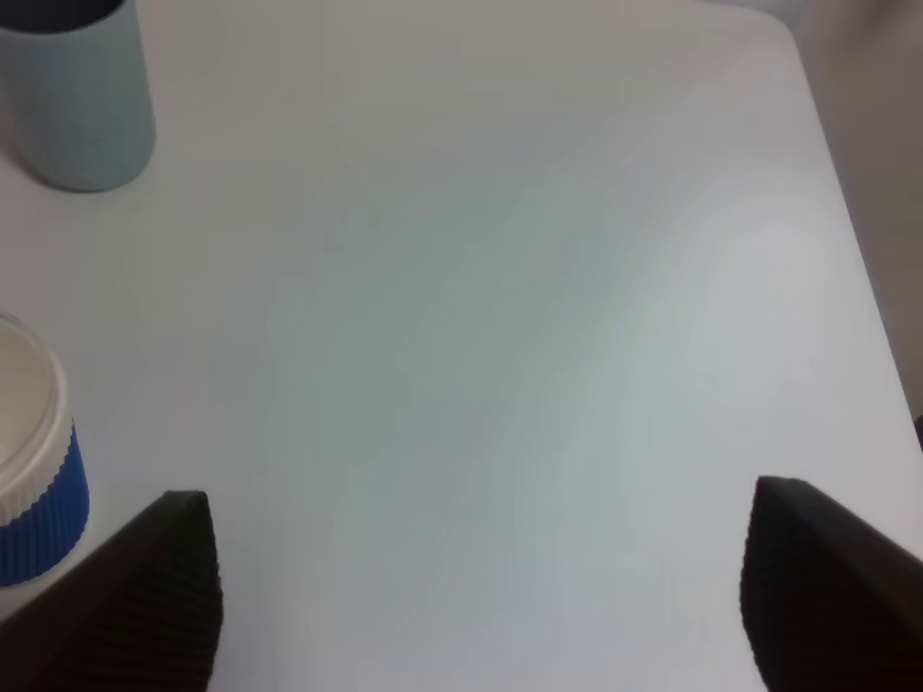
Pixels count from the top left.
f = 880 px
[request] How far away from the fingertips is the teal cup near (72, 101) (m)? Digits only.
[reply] 0.400
